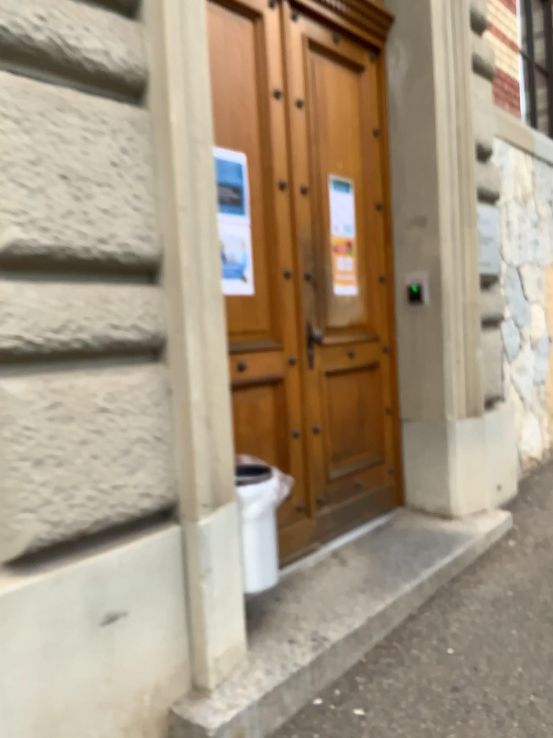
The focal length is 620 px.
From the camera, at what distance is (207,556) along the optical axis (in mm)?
2002

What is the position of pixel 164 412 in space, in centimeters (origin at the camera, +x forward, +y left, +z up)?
(190, 34, -16)

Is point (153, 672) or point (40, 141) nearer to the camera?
point (40, 141)

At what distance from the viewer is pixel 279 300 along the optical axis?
2.89m

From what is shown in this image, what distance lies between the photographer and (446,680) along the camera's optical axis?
2.21 metres

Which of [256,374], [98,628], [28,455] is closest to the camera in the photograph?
[28,455]

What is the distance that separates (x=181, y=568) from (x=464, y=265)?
7.77ft

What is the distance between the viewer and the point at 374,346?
11.7 feet

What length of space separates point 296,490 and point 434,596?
2.57ft

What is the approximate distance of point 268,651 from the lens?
7.08 feet

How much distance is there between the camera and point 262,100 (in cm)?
282

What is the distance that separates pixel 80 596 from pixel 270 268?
166 centimetres

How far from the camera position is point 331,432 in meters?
3.20

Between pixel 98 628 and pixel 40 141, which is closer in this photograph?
pixel 40 141

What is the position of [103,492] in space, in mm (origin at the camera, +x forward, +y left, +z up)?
(1743, 480, -369)

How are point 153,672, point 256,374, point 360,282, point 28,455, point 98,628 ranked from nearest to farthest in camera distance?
1. point 28,455
2. point 98,628
3. point 153,672
4. point 256,374
5. point 360,282

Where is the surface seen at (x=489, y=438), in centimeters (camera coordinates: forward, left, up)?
(376, -130, -47)

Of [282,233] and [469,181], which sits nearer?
[282,233]

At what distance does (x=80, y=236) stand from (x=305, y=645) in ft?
5.14

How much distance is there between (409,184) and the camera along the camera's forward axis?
3480 mm

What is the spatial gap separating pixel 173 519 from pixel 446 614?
1415 mm

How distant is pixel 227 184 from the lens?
2.67 m

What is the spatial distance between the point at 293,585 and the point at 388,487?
112 centimetres
